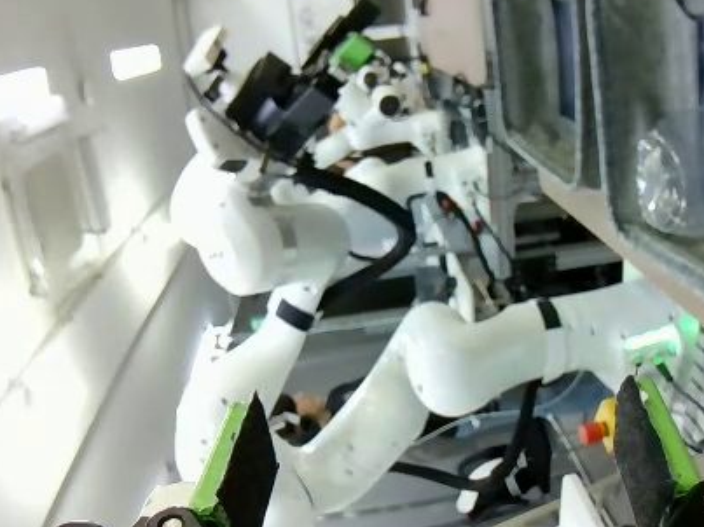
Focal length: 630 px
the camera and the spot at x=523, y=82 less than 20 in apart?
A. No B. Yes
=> A. No
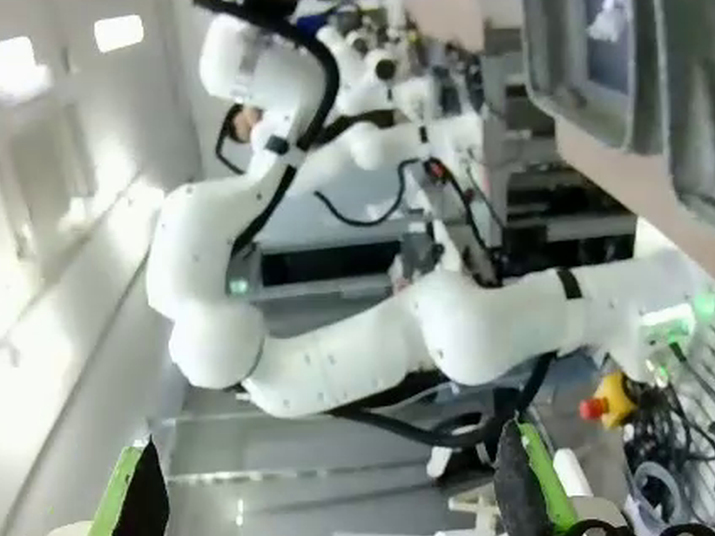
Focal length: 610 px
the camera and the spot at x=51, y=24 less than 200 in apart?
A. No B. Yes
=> B. Yes
